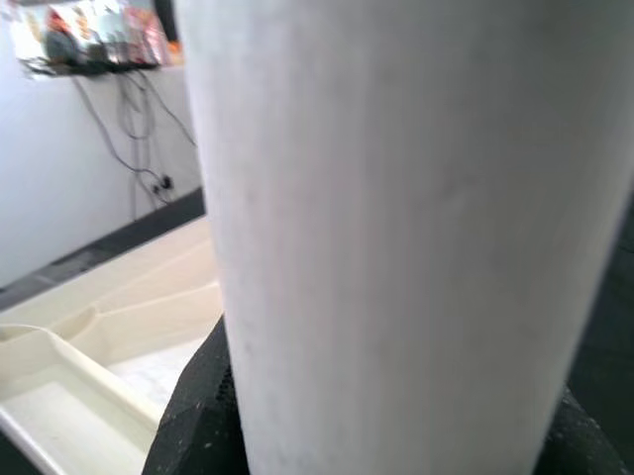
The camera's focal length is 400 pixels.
[request] Can you tell how far the spot at <189, 429> is from the camera? No need to be exact.
[reply] 6 cm
[request] What's the camera's distance to the spot at <247, 256>? No need to be exact.
[reply] 6 cm
[request] What depth would a depth sensor at the camera report for the spot at <571, 426>? No need to be exact.
[reply] 7 cm
[request] Range to the spot at <323, 379>? No need to be exact.
[reply] 6 cm
[request] At what distance from the camera does the spot at <542, 82> appear? No need to be exact.
[reply] 5 cm
[request] please estimate depth for the spot at <330, 347>
No need to be exact.
[reply] 6 cm
